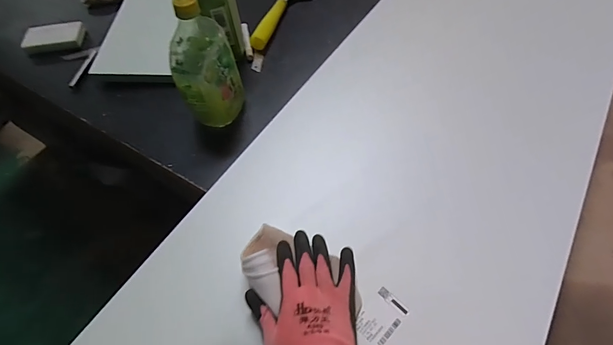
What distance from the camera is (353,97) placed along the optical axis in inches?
23.95

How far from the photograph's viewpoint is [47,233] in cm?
124.9

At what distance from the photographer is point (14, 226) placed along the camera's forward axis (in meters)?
1.241

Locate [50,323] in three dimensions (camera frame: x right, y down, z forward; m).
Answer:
(-0.868, 0.511, 1.186)

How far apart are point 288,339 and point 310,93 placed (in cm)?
38.4

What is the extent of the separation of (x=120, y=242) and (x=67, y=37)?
2.457ft

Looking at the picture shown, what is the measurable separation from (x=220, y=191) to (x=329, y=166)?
192 millimetres

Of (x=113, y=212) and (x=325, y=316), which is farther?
(x=113, y=212)

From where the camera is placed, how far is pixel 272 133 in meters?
0.536

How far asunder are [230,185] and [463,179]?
1.312ft

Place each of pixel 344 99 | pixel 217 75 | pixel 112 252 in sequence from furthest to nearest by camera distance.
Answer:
pixel 112 252 → pixel 344 99 → pixel 217 75

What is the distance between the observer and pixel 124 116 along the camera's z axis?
59.1 cm

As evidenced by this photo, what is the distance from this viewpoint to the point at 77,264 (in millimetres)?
1231

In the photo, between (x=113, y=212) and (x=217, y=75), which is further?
(x=113, y=212)

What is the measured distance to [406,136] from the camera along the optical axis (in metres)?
0.619

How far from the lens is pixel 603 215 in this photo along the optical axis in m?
1.280

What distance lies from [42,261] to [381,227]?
4.051 feet

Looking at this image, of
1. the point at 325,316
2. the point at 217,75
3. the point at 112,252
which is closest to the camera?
the point at 325,316

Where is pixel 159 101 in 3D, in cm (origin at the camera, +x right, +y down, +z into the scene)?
(-25.7, -12.4, 61.3)

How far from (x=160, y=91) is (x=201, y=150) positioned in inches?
7.00

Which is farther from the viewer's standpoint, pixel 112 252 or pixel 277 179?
pixel 112 252

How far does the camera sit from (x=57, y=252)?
4.026 feet

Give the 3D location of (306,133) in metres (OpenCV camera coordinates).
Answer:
(0.000, -0.063, 0.570)
